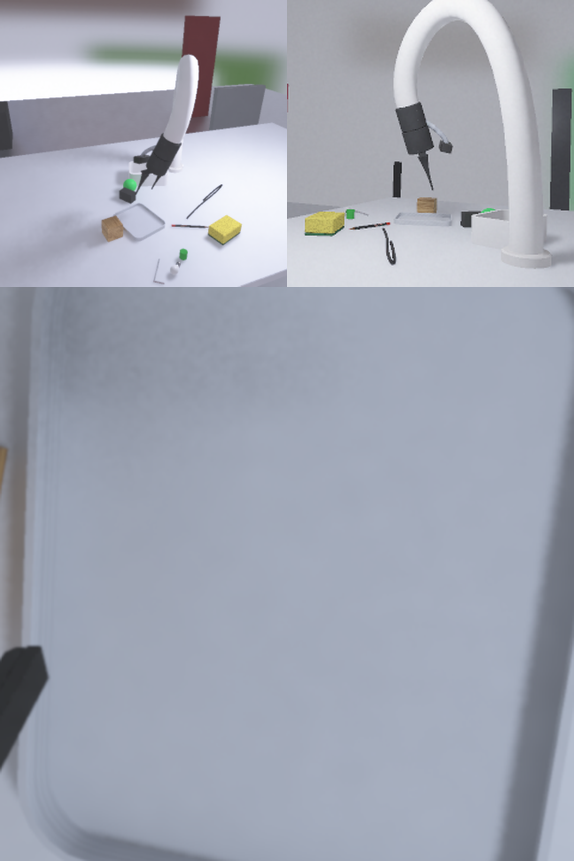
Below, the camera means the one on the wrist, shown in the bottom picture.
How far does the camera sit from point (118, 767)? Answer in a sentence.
That's 9.2 inches.
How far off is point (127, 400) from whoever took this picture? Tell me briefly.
Close to 8.4 inches.
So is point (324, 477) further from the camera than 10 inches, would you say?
Nope
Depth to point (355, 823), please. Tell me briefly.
Roughly 8.6 inches from the viewpoint.
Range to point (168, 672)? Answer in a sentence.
I'd say 8.8 inches.
